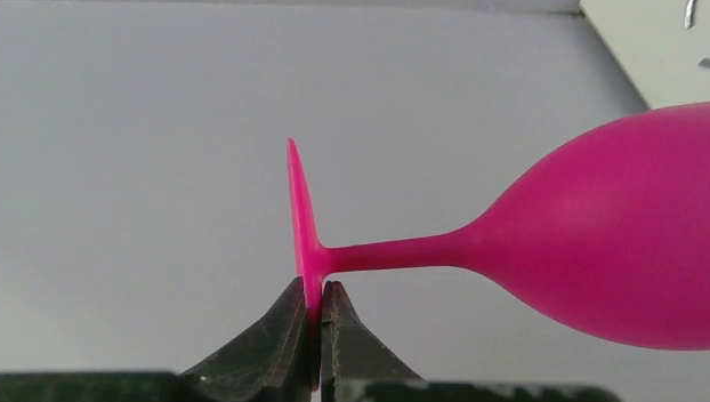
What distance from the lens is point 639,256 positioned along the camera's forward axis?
127 millimetres

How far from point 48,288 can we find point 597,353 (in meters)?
0.446

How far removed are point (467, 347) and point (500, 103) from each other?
312mm

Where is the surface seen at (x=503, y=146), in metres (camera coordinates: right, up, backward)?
(0.160, 0.057, -0.541)

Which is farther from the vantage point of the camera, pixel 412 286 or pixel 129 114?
pixel 129 114

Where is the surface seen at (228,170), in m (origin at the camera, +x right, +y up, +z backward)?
(-0.122, 0.029, -0.476)

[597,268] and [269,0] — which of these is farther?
[269,0]

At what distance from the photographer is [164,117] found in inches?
20.03

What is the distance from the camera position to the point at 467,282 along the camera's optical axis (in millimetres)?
429

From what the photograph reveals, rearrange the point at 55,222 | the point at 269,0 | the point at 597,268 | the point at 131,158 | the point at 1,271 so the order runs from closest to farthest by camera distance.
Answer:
1. the point at 597,268
2. the point at 1,271
3. the point at 55,222
4. the point at 131,158
5. the point at 269,0

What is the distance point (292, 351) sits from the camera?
8.8 cm

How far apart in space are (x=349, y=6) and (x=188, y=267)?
434 mm

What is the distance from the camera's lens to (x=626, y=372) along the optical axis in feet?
1.286

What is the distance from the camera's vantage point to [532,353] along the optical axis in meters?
0.393

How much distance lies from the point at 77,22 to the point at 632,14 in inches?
25.86

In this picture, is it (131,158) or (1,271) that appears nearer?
(1,271)

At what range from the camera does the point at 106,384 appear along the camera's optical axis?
3.2cm

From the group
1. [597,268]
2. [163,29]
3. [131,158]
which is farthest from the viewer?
[163,29]

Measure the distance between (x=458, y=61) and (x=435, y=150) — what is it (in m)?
0.163

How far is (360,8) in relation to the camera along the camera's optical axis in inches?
26.59

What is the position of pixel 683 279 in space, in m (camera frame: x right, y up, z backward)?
(0.083, -0.020, -0.125)

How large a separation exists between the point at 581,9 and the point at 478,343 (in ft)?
1.837

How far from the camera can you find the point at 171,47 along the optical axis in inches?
22.70
